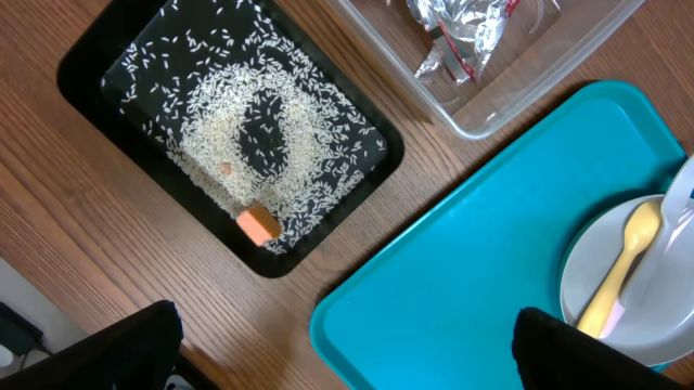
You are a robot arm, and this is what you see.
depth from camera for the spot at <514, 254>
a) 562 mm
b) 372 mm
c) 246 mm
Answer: b)
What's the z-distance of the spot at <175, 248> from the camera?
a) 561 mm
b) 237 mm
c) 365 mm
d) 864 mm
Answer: c)
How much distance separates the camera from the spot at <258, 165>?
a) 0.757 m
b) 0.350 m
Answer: b)
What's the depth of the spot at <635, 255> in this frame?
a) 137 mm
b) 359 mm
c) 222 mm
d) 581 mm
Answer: b)
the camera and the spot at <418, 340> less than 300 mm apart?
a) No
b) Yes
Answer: a)
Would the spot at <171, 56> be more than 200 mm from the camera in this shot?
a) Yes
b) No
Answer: a)
